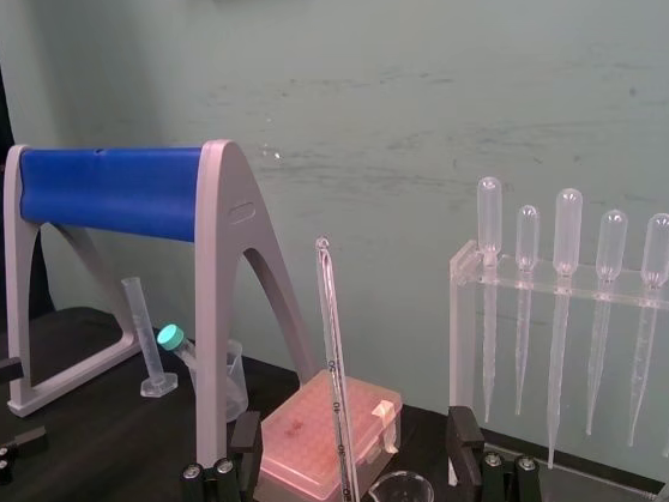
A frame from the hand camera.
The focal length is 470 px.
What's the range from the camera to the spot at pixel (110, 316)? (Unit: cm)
71.4
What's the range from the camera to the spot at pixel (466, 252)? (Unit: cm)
32.3
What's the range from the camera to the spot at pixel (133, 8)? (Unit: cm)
84.7
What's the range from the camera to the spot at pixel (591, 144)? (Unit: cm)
53.5
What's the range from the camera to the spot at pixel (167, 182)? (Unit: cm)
35.5
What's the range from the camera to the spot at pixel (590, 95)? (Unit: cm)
52.0
